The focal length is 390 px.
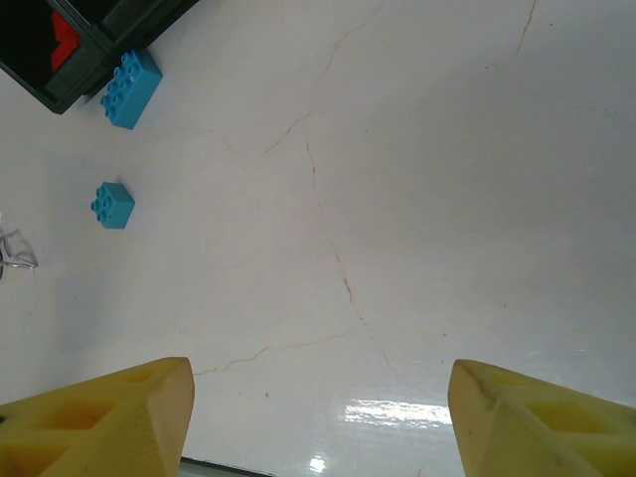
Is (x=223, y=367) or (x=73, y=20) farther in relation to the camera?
(x=73, y=20)

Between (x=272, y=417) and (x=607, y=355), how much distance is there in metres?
0.195

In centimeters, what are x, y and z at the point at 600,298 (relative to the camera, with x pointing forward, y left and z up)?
(15.8, -11.6, -2.4)

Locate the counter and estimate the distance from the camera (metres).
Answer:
(417, 199), 0.203 metres

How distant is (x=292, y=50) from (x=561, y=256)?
0.652 ft

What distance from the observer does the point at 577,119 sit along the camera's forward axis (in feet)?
0.533

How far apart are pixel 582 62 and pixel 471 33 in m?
0.052

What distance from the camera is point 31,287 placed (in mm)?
511

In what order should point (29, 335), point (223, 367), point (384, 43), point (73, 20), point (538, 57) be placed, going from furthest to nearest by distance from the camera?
point (29, 335) > point (73, 20) > point (223, 367) > point (384, 43) > point (538, 57)

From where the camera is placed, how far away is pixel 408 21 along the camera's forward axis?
0.207 metres

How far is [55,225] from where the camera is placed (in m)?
0.469

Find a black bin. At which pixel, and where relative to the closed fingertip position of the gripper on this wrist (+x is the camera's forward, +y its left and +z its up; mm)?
[109,30], offset (222, 170, 204)

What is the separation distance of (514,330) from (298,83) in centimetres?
18.9

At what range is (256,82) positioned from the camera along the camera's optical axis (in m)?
0.273

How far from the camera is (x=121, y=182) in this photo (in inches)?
14.88

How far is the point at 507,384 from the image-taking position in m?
0.078

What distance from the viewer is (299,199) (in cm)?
24.9

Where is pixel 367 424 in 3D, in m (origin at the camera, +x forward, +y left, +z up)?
(0.220, -0.029, -0.105)

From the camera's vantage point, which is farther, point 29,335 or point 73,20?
point 29,335
